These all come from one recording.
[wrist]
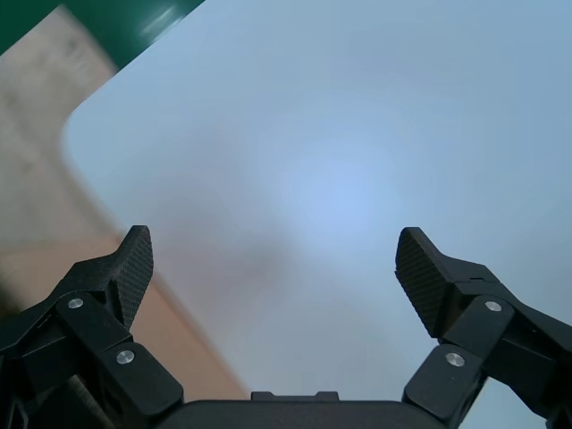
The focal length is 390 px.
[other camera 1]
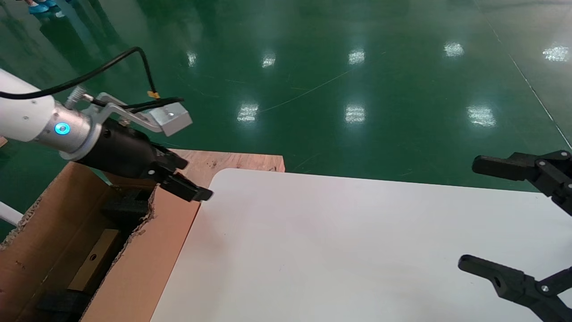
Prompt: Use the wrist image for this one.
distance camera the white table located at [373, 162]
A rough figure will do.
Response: 362 mm

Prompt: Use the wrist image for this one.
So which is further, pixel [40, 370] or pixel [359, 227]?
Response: Pixel [359, 227]

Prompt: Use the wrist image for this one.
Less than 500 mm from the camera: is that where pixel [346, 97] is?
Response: Yes

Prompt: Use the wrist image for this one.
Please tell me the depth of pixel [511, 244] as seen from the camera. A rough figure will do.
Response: 388 mm

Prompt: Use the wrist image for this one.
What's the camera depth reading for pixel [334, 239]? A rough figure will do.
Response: 367 mm

